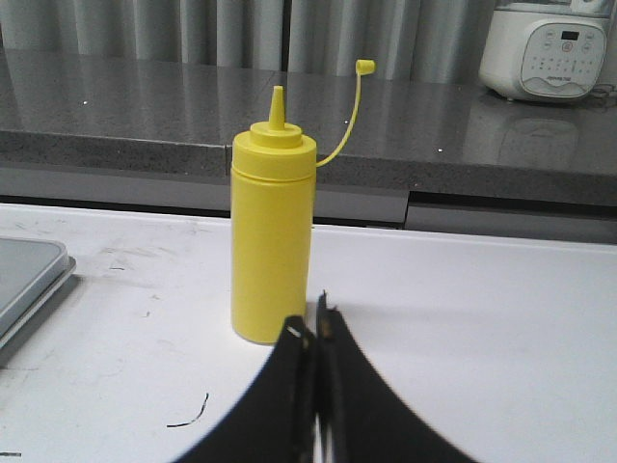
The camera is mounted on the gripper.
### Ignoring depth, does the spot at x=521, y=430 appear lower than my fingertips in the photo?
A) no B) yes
B)

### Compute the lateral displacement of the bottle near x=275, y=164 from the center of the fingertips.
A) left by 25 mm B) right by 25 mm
A)

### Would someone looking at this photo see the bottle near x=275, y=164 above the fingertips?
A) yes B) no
A)

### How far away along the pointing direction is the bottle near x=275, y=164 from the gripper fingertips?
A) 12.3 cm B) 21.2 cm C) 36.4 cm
B)

